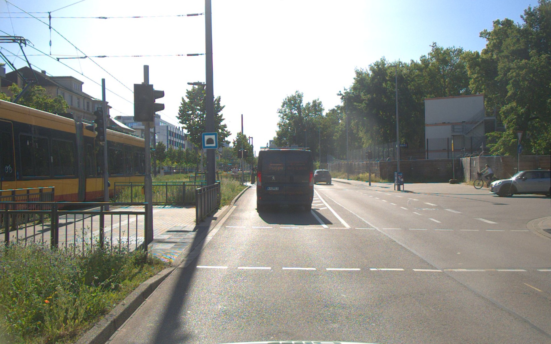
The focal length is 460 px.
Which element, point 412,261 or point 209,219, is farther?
point 209,219

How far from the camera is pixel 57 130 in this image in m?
15.7

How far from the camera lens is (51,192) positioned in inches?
589

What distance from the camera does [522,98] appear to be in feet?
101

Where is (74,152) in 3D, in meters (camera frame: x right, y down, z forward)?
(-7.61, -0.58, 17.11)

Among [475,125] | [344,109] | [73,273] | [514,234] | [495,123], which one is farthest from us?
[344,109]

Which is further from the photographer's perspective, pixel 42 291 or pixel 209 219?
pixel 209 219

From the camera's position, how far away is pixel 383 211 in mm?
16943

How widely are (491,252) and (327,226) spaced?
4.62 meters

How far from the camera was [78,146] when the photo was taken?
17523 millimetres

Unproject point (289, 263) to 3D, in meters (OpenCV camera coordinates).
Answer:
(0.16, 1.50, 7.76)

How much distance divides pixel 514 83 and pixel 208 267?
30.5m

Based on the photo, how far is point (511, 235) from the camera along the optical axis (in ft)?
37.4

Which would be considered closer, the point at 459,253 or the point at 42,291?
the point at 42,291

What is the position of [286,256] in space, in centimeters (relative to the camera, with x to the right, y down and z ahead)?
(12, 150, 835)

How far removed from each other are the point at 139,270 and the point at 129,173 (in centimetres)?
1804

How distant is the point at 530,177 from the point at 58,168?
23.3 metres

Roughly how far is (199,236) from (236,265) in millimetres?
3099

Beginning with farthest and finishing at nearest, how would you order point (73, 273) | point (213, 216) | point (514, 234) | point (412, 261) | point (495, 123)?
point (495, 123)
point (213, 216)
point (514, 234)
point (412, 261)
point (73, 273)

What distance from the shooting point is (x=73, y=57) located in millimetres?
18021

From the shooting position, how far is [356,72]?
7204 cm

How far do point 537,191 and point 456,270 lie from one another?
21.2m

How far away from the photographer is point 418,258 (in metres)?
8.34
